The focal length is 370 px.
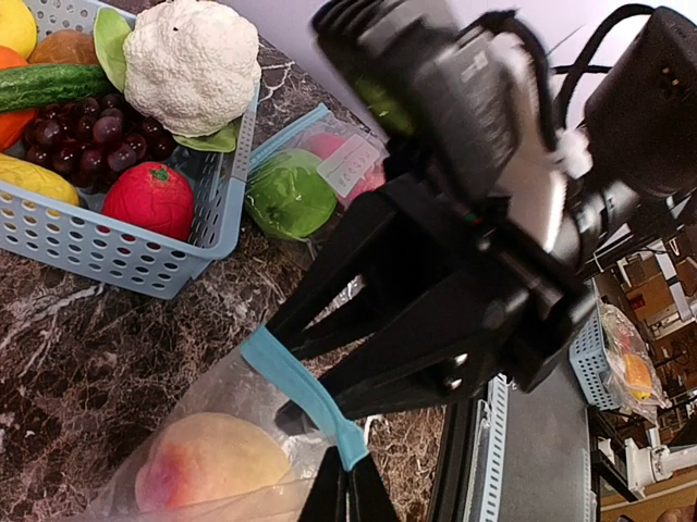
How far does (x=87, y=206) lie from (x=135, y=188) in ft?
0.24

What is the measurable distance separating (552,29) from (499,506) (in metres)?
0.69

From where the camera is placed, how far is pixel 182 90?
0.21 metres

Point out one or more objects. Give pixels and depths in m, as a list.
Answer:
- cauliflower (191, 65): 0.208 m
- cucumber (54, 85): 0.169 m
- red fruit (149, 199): 0.197 m
- blue zipper strip (296, 389): 0.108 m
- light-blue basket (163, 266): 0.202 m

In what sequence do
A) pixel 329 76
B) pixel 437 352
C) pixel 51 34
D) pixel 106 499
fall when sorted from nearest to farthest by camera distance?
pixel 437 352 → pixel 106 499 → pixel 51 34 → pixel 329 76

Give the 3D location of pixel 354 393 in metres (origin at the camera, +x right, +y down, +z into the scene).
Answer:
(0.005, 0.040, 0.110)

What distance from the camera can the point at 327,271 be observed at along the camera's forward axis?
131 mm

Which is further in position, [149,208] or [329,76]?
[329,76]

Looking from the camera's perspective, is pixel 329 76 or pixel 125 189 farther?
pixel 329 76

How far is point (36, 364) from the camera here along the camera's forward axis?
0.17m

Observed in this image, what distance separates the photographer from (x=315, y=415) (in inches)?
3.95

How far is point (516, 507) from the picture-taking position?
36.9 centimetres

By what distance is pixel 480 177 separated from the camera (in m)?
0.08

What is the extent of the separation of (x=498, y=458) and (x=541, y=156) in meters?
0.43

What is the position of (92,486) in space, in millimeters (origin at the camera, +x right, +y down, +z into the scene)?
(-142, 129, 155)

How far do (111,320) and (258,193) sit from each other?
0.484ft

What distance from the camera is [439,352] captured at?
101 millimetres

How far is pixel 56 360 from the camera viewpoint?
6.94 inches
